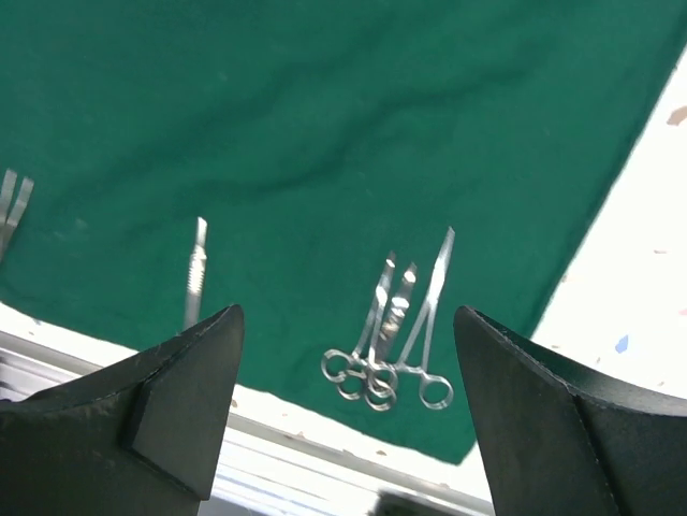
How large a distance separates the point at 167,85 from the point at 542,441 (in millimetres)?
339

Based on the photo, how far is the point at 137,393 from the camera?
0.253ft

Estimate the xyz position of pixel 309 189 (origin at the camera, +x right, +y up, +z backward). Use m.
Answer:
(-0.033, 0.058, -0.327)

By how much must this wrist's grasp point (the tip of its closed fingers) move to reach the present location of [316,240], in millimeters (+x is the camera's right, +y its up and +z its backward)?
(-27, 38, -191)

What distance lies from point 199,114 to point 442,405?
1.022 ft

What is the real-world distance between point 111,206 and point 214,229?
0.292 ft

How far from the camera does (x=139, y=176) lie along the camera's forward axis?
338 millimetres

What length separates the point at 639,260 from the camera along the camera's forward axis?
12.43 inches

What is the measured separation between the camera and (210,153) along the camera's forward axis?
324 millimetres

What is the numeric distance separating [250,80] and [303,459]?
34.3cm

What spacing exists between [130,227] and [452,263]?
26.8 cm

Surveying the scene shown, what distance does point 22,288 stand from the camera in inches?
15.24

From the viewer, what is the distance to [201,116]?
1.045 ft

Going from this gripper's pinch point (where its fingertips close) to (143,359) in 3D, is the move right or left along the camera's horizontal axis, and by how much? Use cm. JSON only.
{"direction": "left", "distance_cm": 4.6}

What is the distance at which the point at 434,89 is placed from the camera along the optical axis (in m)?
0.293

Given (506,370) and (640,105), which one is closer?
(506,370)

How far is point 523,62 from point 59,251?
40.3 centimetres

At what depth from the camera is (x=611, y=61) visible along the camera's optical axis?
0.274 meters

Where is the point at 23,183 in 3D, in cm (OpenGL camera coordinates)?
(-28.2, 7.0, -35.7)

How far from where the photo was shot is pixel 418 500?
40.9cm

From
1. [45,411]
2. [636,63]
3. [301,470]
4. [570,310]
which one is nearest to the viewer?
[45,411]

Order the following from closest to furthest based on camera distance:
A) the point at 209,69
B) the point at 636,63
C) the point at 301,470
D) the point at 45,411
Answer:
1. the point at 45,411
2. the point at 636,63
3. the point at 209,69
4. the point at 301,470

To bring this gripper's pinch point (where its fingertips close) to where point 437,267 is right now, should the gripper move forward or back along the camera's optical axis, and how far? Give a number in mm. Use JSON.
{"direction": "forward", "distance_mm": 185}

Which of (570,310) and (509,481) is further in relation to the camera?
(570,310)

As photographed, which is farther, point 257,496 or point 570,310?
point 257,496

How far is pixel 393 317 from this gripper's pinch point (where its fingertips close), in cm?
20.6

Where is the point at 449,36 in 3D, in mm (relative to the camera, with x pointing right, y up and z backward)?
(65, 154, -282)
